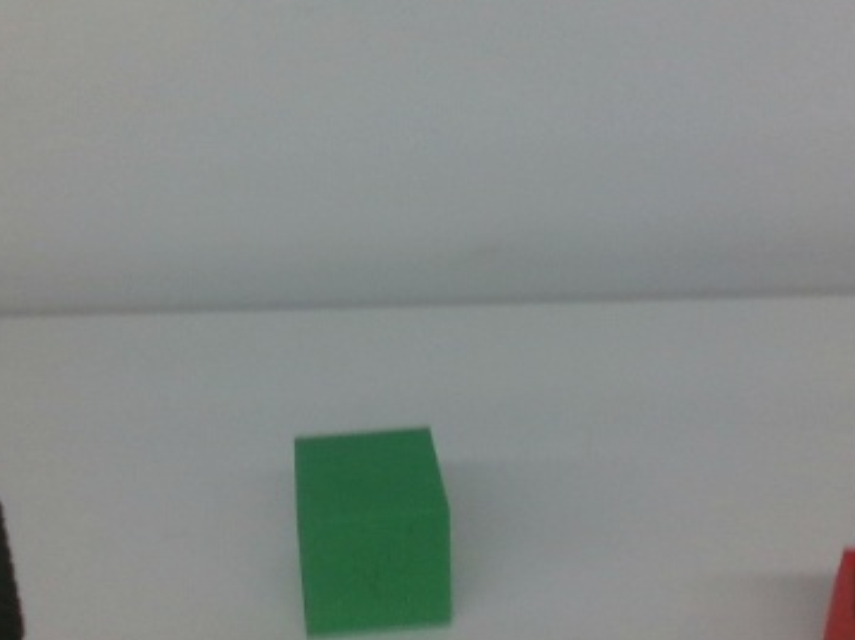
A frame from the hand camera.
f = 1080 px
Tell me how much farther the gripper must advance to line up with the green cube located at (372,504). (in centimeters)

That'd be 19.6 centimeters.

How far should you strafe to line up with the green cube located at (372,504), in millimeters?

It comes to 10 millimeters to the left.

